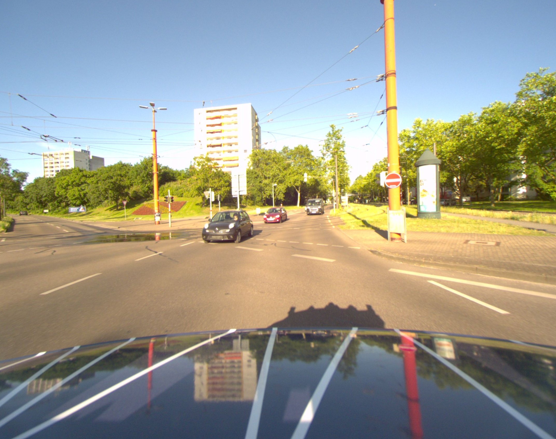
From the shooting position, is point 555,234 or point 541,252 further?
point 555,234

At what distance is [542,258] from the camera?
21.7 feet

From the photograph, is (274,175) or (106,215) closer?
(106,215)

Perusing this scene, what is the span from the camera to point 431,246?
28.5 feet

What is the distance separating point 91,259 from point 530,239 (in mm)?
15995

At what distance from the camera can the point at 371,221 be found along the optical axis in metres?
18.8

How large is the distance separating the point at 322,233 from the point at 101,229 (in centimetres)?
2054

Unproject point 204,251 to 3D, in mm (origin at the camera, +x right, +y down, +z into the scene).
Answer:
(-2936, 1251, 9378)

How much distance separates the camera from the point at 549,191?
4364 cm

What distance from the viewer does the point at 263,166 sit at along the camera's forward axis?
72.9m

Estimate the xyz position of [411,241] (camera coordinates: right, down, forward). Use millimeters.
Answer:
(5416, 894, 9798)

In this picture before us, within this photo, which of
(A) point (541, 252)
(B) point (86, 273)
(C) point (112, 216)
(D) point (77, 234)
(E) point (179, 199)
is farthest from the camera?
(E) point (179, 199)

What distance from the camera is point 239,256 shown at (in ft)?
27.0

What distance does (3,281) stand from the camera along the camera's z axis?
586cm

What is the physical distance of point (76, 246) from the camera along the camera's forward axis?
11.8 meters

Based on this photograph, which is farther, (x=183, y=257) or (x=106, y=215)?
(x=106, y=215)

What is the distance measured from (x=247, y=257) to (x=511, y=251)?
27.7 feet

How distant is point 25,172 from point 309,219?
34.1 m

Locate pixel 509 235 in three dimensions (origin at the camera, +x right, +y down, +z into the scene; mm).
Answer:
(9742, 668, 10175)

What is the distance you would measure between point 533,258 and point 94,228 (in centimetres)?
2910

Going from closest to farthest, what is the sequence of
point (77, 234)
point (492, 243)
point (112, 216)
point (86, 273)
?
1. point (86, 273)
2. point (492, 243)
3. point (77, 234)
4. point (112, 216)

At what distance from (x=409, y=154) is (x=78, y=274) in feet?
129

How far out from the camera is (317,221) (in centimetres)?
2294
